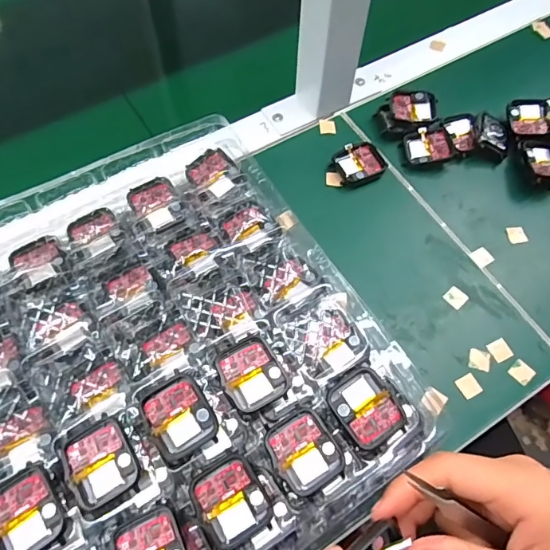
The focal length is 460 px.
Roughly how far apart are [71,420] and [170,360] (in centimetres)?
6.8

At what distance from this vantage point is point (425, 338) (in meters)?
0.352

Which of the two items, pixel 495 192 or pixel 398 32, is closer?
pixel 495 192

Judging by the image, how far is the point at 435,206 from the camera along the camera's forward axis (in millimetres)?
410

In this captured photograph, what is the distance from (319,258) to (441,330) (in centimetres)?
11.9

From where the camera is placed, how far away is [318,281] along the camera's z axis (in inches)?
12.77

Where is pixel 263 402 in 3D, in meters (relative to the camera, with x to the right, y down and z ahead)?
(-0.007, 0.079, 0.282)

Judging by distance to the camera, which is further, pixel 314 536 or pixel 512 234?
pixel 512 234

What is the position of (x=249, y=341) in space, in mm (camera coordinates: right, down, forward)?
(-17, 43, 297)

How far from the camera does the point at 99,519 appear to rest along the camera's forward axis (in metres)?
0.261

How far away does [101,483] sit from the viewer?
25.9cm

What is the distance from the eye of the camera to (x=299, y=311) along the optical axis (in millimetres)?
316

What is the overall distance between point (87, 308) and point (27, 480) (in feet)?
0.354

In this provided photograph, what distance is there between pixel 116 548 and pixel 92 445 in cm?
5.6

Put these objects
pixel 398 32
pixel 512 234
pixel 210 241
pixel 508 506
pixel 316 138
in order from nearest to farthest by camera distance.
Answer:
pixel 508 506, pixel 210 241, pixel 512 234, pixel 316 138, pixel 398 32

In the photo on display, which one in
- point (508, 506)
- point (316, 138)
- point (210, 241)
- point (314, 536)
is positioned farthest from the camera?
point (316, 138)

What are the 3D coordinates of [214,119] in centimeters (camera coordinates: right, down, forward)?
(-4.9, -12.5, 37.0)

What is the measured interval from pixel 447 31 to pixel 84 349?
0.519 metres

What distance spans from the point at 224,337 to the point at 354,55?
0.272 m

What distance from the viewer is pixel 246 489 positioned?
26.4 cm

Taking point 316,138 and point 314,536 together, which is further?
point 316,138

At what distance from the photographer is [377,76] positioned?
1.568 ft

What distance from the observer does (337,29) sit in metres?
0.365
